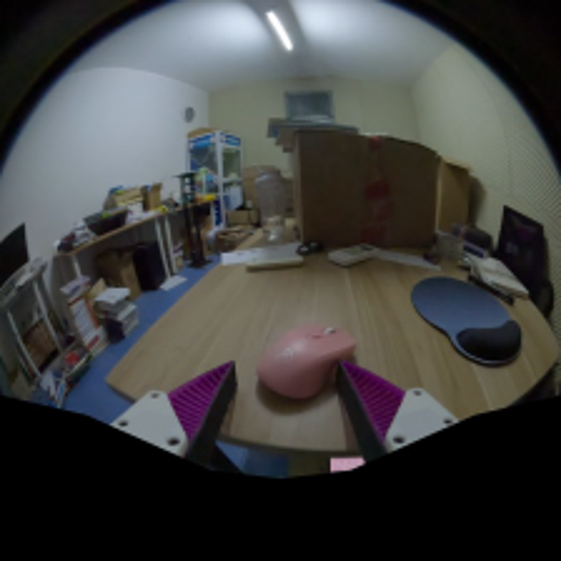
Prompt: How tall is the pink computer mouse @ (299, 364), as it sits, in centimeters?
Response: roughly 4.1 centimeters

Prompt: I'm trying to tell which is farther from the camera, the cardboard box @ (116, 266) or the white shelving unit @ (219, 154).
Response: the white shelving unit

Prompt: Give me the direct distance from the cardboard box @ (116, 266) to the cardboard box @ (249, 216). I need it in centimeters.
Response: roughly 200.5 centimeters

